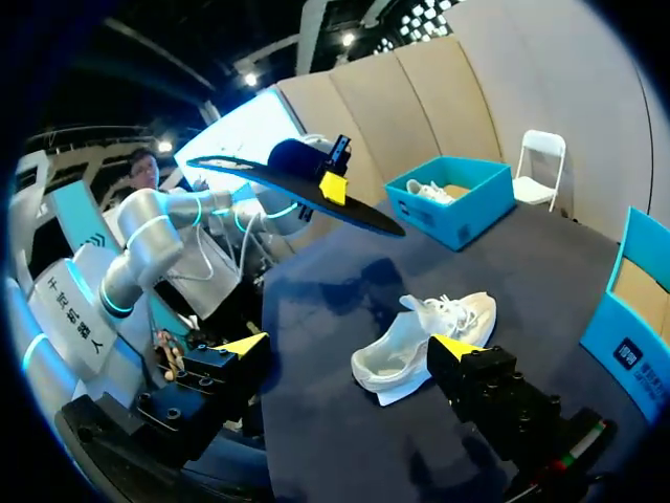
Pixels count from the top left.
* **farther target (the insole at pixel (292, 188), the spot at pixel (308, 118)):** spot at pixel (308, 118)
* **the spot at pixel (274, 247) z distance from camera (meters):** 2.37
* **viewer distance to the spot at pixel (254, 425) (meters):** 0.77
